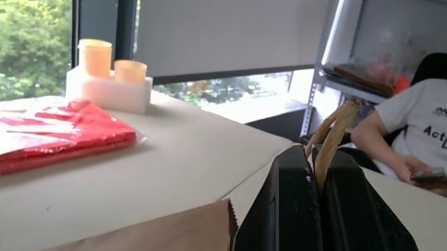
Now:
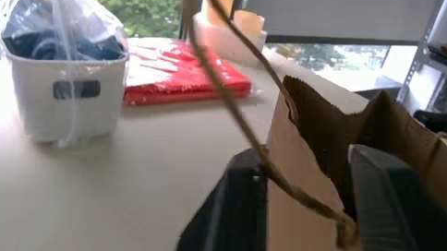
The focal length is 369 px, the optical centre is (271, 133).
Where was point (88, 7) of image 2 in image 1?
out of view
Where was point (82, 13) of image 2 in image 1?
out of view
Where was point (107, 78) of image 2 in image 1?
out of view
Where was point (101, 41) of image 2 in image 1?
out of view
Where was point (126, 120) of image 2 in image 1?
out of view
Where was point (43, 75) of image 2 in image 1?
out of view
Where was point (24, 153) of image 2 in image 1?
out of view
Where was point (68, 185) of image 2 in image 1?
out of view
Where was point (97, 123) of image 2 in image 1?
out of view
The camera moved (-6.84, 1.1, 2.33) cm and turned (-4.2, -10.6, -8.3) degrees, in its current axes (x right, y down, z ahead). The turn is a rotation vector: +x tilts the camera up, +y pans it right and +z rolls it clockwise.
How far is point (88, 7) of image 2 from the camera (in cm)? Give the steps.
Same point in image 1: out of view, so can't triangulate
Depth by eye ≈ 38.7 cm
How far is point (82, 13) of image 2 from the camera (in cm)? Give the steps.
Same point in image 1: out of view, so can't triangulate
Depth by eye ≈ 38.2 cm
